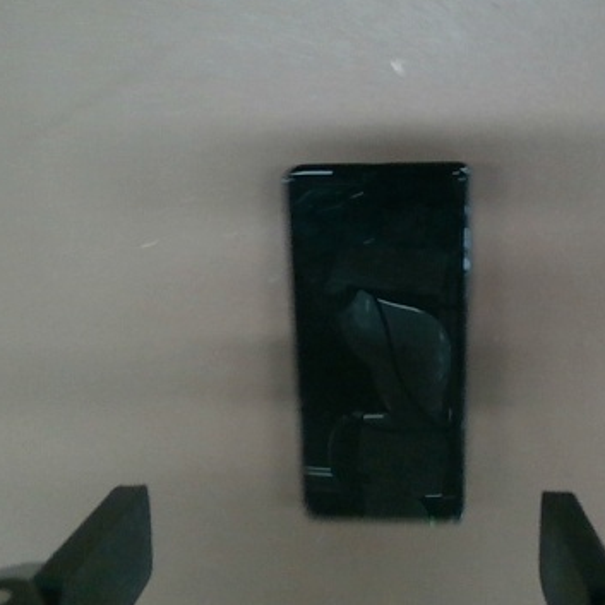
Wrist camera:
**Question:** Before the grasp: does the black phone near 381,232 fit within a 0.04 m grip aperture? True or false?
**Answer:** false

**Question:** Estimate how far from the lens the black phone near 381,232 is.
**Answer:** Its depth is about 0.254 m.

